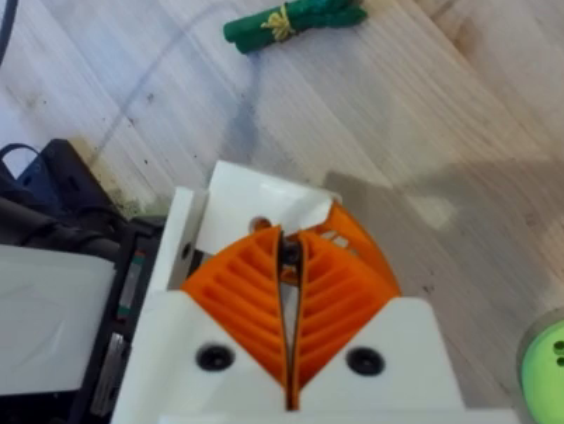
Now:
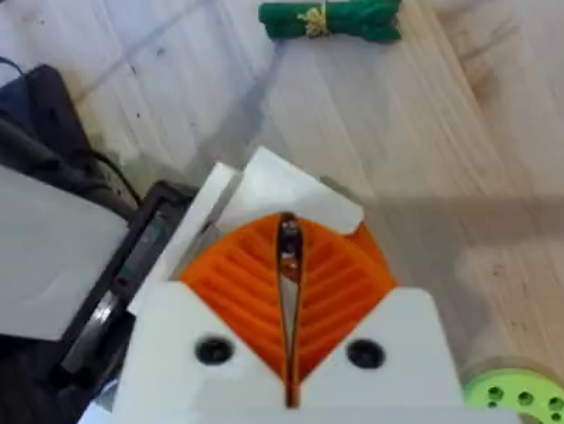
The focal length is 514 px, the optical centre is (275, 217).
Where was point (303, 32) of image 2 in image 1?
[273, 39]
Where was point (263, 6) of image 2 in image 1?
[226, 26]
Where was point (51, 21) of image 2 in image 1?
[51, 98]
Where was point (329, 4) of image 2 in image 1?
[288, 5]
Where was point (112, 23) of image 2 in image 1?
[103, 83]
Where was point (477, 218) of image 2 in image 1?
[494, 171]
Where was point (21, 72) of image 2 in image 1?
[37, 151]
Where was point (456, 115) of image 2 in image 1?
[444, 74]
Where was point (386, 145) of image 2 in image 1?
[382, 123]
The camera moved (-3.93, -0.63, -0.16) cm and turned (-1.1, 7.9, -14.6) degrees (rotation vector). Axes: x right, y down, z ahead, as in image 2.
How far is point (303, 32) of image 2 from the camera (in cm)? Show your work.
In image 1: (273, 39)
Lens distortion: small
Corrected for the turn = (273, 39) rotated by (1.1, -7.9, 14.6) degrees = (249, 24)
Disparity in x = 249 - 303 = -54 px
Pixels from centre = 249 - 275 = -26 px
Depth = (focal length * move right - pixels from centre * move ahead) / disparity = (514 * (-3.93) - (-26) * (-0.16)) / (-54) = (-2020.02 - 4.16) / (-54) = -2024.18 / (-54) = 37.5 cm
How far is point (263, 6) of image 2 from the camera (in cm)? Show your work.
In image 1: (226, 26)
Lens distortion: small
Corrected for the turn = (226, 26) rotated by (1.1, -7.9, 14.6) degrees = (206, -4)
Disparity in x = 206 - 263 = -57 px
Pixels from centre = 206 - 275 = -69 px
Depth = (focal length * move right - pixels from centre * move ahead) / disparity = (514 * (-3.93) - (-69) * (-0.16)) / (-57) = (-2020.02 - 11.04) / (-57) = -2031.06 / (-57) = 35.6 cm
